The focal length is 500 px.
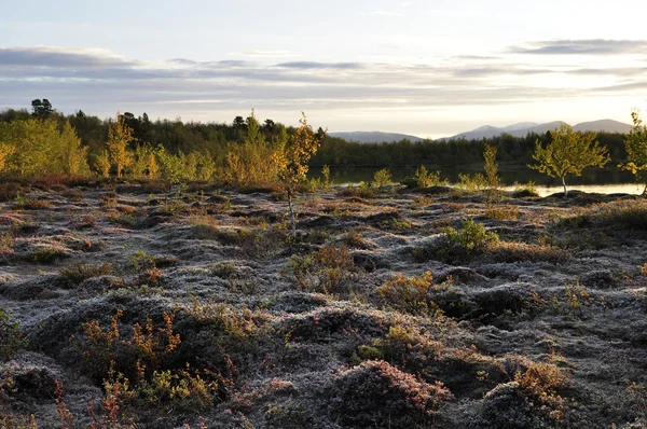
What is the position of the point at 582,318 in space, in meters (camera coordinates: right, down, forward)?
(4.08, 1.64, 7.82)

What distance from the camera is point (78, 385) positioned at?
642 cm

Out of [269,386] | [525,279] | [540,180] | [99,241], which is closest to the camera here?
[269,386]

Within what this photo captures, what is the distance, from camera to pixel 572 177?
5675cm

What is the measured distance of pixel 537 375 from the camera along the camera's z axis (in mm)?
5648

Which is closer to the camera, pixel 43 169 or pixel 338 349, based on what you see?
pixel 338 349

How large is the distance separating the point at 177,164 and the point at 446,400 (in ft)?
113

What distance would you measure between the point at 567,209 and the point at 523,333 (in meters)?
17.8

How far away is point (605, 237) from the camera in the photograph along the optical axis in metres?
13.2

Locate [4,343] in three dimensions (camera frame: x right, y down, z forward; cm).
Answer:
(-476, 193, 744)

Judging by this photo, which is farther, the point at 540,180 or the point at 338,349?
the point at 540,180

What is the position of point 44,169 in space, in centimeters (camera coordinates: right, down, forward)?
(-2333, -375, 4166)

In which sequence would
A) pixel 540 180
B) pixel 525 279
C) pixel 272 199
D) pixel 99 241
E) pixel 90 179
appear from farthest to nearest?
pixel 540 180 > pixel 90 179 > pixel 272 199 > pixel 99 241 > pixel 525 279

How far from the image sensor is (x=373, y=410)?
5.41 m

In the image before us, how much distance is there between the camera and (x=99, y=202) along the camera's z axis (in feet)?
85.0

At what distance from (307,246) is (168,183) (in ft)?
82.7

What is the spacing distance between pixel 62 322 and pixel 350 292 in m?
4.89

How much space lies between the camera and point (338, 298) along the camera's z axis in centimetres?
913

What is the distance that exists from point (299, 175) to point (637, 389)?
11395 mm

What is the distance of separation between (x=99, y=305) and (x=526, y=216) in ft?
54.7

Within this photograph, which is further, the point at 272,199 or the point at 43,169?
the point at 43,169

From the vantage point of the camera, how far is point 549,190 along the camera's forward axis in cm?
4175

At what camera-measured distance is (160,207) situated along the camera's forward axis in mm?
22312
